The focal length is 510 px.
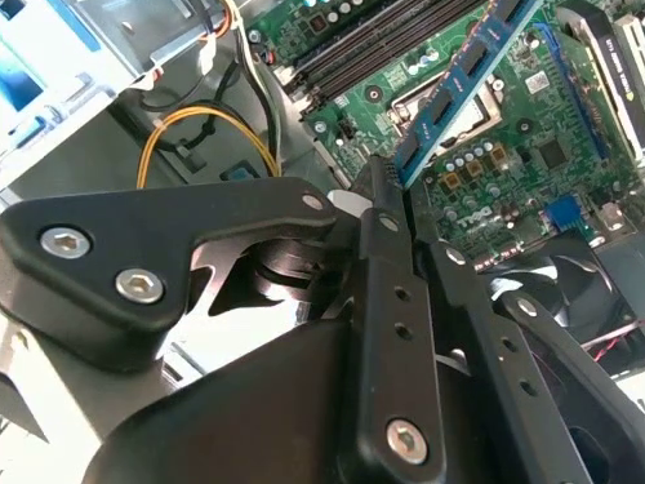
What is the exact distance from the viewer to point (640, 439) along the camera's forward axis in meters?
0.088

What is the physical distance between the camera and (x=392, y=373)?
7.6cm

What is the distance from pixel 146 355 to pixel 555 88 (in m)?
0.327

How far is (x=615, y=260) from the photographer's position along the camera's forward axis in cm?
32.4

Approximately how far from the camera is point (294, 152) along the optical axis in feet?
1.227

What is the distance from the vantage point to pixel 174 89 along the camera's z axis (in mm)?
355

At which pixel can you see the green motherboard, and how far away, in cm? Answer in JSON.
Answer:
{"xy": [547, 151], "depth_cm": 34.7}

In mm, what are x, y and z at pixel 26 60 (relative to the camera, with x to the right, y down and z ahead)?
(-106, -65, 185)

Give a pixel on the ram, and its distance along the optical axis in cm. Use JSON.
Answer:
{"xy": [476, 62], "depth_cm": 14.9}

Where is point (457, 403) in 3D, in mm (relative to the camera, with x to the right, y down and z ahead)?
(23, 27, 85)

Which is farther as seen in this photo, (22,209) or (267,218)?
(267,218)

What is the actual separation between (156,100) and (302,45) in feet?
0.369

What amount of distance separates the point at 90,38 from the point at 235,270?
0.126m

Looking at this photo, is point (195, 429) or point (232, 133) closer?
point (195, 429)

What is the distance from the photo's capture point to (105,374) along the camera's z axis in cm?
7.6

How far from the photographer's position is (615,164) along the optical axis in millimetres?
316

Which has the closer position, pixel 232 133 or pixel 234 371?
pixel 234 371

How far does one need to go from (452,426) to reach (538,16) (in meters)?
0.299

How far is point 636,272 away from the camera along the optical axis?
30.6 cm
